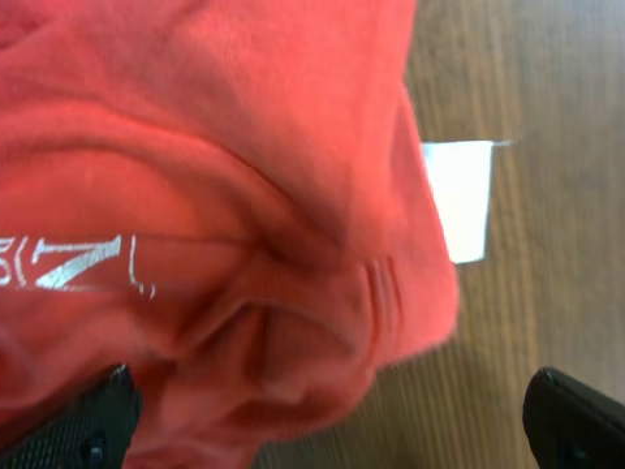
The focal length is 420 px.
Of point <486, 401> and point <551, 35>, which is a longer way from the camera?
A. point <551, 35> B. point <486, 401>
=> B. point <486, 401>
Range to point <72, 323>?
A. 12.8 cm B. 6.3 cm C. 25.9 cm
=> A. 12.8 cm
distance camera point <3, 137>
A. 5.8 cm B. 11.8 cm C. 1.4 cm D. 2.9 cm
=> B. 11.8 cm
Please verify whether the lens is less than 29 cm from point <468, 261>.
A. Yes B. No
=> A. Yes
